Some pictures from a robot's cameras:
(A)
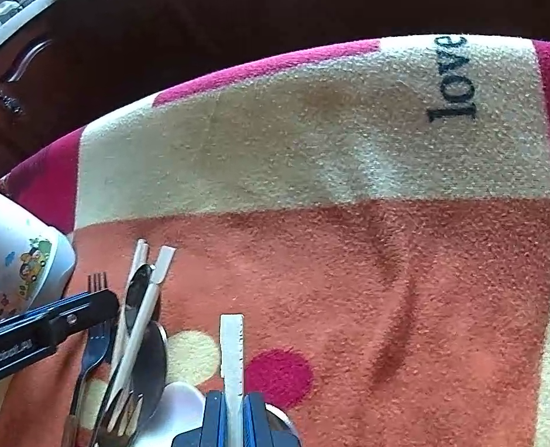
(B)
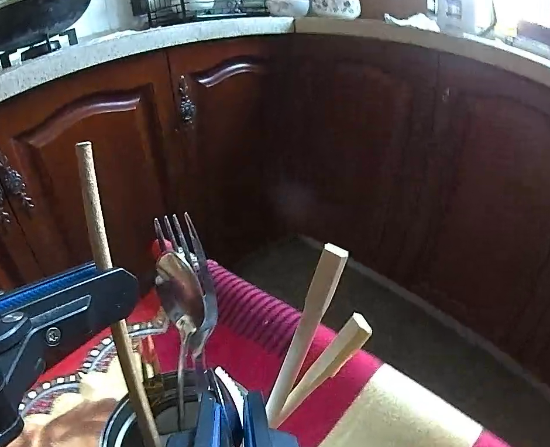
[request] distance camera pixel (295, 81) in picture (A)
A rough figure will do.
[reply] 19 centimeters
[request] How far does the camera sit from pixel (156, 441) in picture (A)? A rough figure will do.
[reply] 14 centimeters
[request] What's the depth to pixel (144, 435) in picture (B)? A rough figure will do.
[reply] 15 centimeters
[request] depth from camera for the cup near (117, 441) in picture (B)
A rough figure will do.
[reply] 14 centimeters
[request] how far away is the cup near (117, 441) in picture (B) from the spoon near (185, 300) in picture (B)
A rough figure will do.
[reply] 8 centimeters
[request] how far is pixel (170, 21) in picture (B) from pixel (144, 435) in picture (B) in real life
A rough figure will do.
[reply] 124 centimeters
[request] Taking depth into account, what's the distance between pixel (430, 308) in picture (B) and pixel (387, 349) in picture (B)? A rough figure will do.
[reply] 21 centimeters
